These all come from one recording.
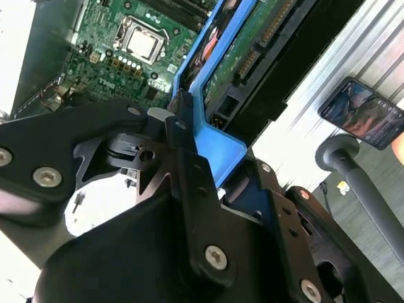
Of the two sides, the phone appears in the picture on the right.
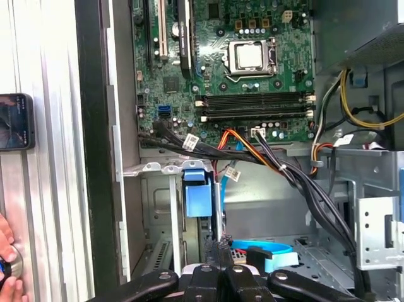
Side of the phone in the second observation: left.
